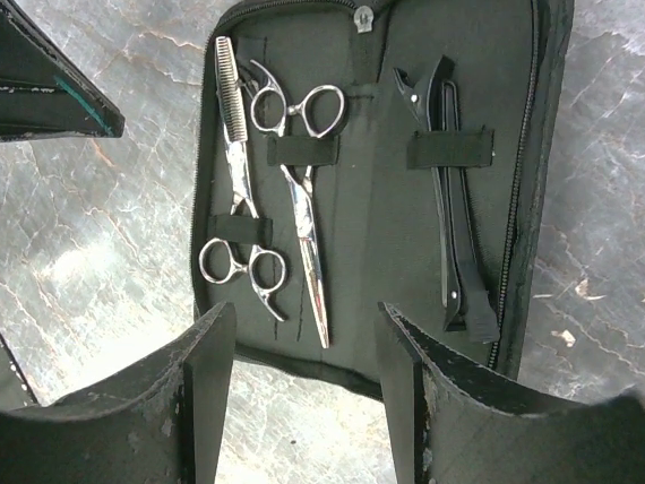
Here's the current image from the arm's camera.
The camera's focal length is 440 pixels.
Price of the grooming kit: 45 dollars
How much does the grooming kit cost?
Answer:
45 dollars
Could you work out the distance between the toothed blade located at (234,174) and the spot at (259,6) in cm?
Answer:
9.8
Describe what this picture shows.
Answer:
An open black zippered case holding two pairs of silver scissors and black clip-like tools lies on a grey marbled surface, with dark gripper jaws at the edge of the view.
What is the distance between the spot at (158,448) and the spot at (400,33), measured point to point in cm?
Answer:
22.2
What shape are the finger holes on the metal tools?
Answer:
Round rings
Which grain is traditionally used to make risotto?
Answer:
Rice
What's the distance to the spot at (0,406) from the camera position in cm?
Answer:
36.0
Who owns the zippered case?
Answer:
Can't tell from the photo
How distant is the spot at (388,417) from the spot at (638,370) in cm?
Answer:
15.2
